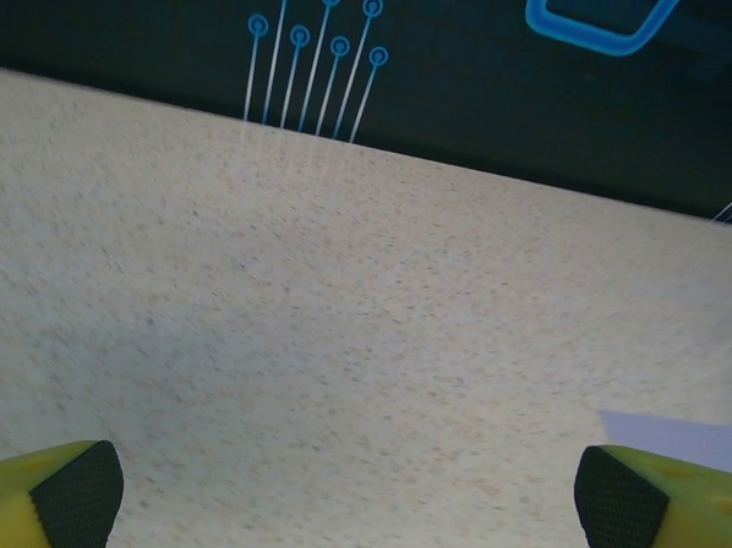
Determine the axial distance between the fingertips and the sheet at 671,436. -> around 205 millimeters
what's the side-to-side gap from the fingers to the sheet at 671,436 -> right 244 millimeters
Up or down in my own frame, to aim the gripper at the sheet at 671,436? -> down
